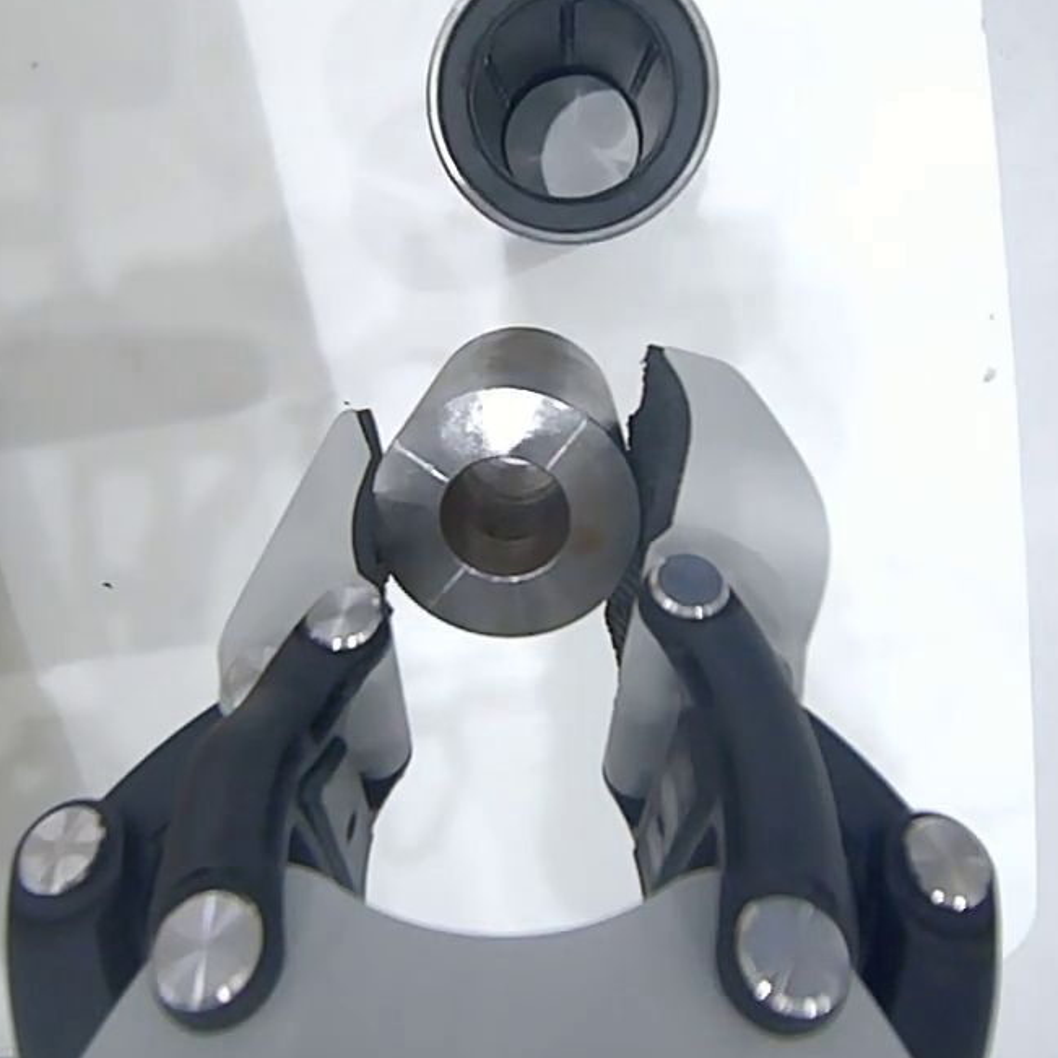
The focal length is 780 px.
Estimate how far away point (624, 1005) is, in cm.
5.5
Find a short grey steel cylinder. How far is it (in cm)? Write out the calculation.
Pixel: (512, 509)
Opposite edges: (379, 518), (623, 453)
Span in pixels = √((623 − 379)² + (518 − 453)²) = 253 px
Physical span ≈ 3.4 cm
Distance = focal length × physical span ÷ span in pixels = 780 × 3.4 ÷ 253 = 10.5 cm
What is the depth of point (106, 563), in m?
0.241
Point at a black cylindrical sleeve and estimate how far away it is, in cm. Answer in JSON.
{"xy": [576, 96], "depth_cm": 19.9}
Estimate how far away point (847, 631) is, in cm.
22.6
